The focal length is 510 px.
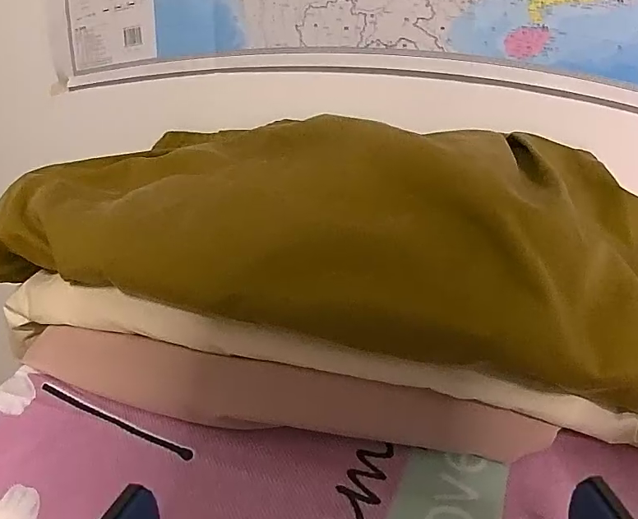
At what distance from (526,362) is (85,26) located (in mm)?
486

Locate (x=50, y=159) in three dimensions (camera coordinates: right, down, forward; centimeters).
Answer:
(-31.6, -12.8, 53.3)

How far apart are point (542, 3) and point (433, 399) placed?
0.281m

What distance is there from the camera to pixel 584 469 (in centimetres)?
17.8

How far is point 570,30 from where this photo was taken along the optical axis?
0.970 ft

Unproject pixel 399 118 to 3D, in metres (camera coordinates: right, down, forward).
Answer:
(0.061, -0.111, 0.379)

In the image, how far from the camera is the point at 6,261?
0.874ft

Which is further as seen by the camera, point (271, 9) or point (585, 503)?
point (271, 9)

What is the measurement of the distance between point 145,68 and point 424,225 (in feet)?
1.170

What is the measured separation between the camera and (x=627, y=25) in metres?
0.277

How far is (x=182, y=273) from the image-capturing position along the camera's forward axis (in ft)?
0.674

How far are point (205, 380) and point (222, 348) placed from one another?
17 millimetres

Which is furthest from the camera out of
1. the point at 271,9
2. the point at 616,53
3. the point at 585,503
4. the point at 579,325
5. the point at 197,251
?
the point at 271,9

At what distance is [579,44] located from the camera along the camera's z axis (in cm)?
29.8

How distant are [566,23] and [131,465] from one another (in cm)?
36.9

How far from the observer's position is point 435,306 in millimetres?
175

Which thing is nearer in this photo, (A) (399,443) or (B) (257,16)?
(A) (399,443)

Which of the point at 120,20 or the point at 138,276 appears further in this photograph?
the point at 120,20

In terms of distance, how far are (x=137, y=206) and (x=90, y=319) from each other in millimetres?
64

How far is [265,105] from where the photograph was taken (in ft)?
1.356

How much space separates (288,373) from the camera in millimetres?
201

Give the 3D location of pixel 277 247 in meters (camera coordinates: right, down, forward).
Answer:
(-0.016, -0.005, 0.197)

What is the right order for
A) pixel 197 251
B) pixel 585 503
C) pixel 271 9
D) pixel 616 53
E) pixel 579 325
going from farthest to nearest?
pixel 271 9 > pixel 616 53 > pixel 197 251 > pixel 579 325 > pixel 585 503
